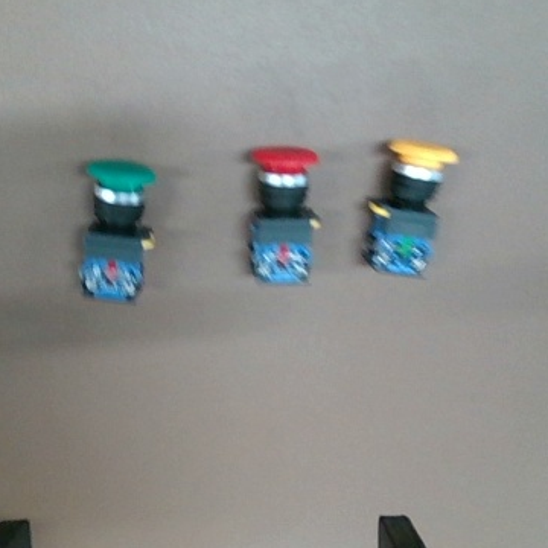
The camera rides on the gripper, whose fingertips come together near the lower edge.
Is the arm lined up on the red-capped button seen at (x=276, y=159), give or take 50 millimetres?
Nope

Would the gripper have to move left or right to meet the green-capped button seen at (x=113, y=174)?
Left

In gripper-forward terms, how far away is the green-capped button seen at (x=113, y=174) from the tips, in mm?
172 millimetres

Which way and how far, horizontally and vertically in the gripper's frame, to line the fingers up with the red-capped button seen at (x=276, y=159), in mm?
31 millimetres to the right, 126 millimetres up

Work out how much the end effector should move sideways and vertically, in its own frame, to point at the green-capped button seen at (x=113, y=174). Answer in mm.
59 millimetres to the left, 116 millimetres up

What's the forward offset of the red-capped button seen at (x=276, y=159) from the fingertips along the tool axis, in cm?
18.1 centimetres

